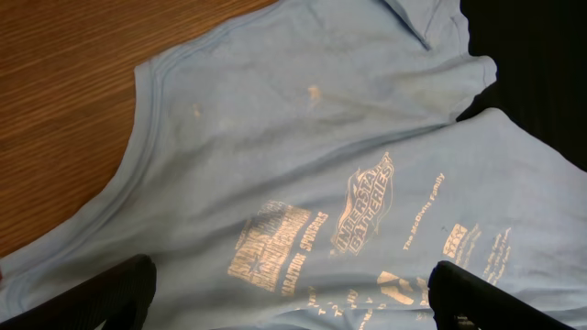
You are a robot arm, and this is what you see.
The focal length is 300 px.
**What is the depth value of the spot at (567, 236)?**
approximately 431 millimetres

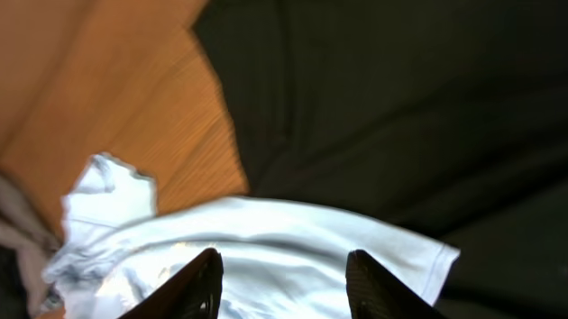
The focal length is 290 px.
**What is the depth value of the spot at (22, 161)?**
approximately 595 millimetres

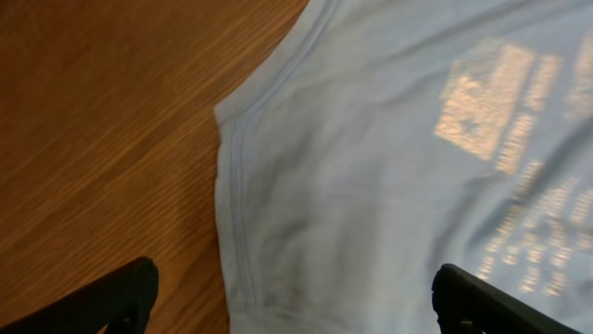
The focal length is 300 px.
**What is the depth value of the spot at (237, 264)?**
approximately 241 millimetres

